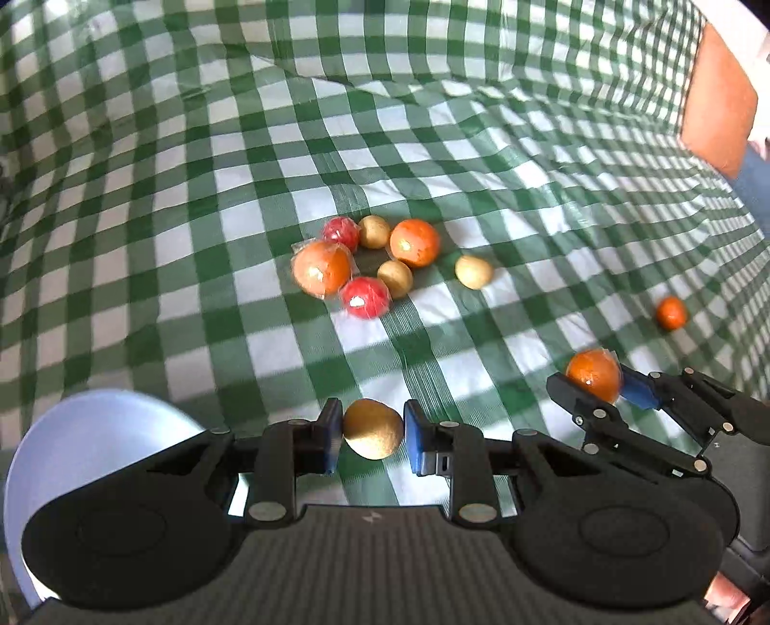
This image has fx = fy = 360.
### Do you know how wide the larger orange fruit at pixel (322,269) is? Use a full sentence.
Width-wise, the larger orange fruit at pixel (322,269) comes in at 4.0 cm.

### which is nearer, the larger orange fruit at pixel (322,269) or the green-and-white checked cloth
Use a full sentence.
Depth-wise, of the larger orange fruit at pixel (322,269) and the green-and-white checked cloth, the nearer is the larger orange fruit.

